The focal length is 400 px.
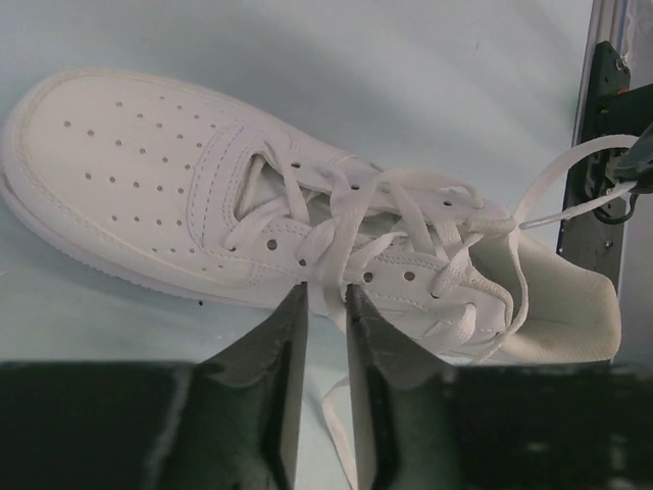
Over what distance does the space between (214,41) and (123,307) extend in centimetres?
14.9

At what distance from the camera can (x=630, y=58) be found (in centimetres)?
50.5

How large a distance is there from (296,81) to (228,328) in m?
0.152

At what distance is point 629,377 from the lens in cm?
3.4

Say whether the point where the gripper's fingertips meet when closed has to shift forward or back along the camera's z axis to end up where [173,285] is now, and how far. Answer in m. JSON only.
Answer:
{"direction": "forward", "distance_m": 0.021}

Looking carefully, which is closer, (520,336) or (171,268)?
(171,268)

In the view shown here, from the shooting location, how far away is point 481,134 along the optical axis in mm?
337

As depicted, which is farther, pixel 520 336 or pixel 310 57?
pixel 310 57

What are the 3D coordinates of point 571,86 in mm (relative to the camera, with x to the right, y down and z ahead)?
(263, -176, 428)

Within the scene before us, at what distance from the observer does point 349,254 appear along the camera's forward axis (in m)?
0.147

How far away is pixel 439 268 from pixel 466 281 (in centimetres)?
1.1

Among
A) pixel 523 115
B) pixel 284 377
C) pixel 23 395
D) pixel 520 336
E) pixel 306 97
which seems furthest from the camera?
pixel 523 115

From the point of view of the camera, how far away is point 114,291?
0.602 ft

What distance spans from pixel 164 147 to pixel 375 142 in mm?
164

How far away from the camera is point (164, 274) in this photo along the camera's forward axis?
0.156 m

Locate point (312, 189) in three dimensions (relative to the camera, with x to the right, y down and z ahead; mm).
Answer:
(-7, -23, 154)

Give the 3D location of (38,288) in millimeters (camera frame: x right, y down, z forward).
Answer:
(-124, 17, 168)

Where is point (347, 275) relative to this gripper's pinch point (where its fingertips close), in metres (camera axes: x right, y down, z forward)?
(0.008, -0.007, 0.002)

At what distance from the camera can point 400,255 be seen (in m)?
0.148

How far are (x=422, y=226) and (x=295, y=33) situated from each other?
16.4cm

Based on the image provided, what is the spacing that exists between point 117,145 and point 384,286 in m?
0.108

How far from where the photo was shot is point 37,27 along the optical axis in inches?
6.85

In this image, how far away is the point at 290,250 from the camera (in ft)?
0.487

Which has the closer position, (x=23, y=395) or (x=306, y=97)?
(x=23, y=395)

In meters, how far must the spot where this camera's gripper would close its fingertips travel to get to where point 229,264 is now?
0.038

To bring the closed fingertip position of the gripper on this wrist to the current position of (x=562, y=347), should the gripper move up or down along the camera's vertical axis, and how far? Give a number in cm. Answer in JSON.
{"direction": "down", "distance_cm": 3.3}

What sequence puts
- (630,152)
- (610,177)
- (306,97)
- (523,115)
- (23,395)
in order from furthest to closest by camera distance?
(610,177)
(523,115)
(306,97)
(630,152)
(23,395)
